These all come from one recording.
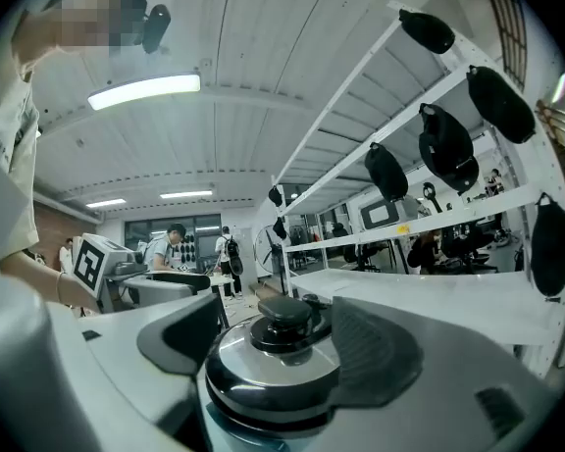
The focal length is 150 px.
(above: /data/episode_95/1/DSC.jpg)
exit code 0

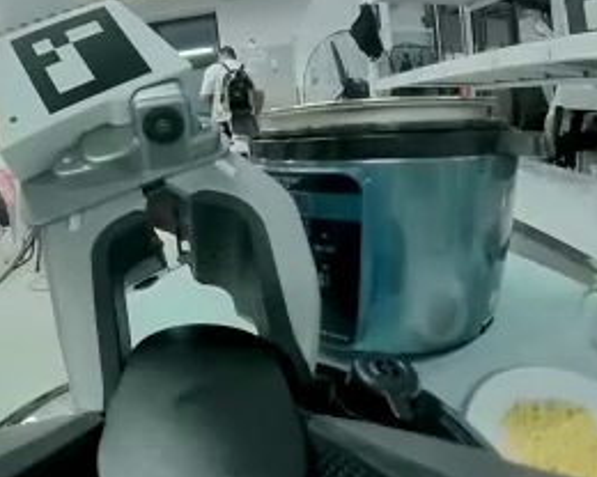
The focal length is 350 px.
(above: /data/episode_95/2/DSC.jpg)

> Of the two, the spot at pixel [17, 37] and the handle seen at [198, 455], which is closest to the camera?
handle seen at [198, 455]
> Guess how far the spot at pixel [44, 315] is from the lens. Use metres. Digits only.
1.69
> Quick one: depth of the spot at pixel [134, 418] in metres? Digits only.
0.07
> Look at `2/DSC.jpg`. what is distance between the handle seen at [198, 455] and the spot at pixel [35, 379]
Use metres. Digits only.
1.73
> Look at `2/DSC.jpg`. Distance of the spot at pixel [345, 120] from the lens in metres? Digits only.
0.24
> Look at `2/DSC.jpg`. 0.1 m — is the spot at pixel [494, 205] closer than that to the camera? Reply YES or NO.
NO
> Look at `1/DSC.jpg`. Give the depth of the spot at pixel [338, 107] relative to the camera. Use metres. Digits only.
0.80
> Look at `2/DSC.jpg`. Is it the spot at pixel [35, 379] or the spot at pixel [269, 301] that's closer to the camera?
spot at pixel [269, 301]
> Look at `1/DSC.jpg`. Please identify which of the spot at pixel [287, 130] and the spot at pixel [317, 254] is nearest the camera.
spot at pixel [287, 130]
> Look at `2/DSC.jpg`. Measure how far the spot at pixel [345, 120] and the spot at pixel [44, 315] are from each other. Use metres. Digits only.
2.17
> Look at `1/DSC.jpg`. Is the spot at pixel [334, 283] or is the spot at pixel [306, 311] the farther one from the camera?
spot at pixel [334, 283]
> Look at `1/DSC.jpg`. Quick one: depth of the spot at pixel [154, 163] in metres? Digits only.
2.15
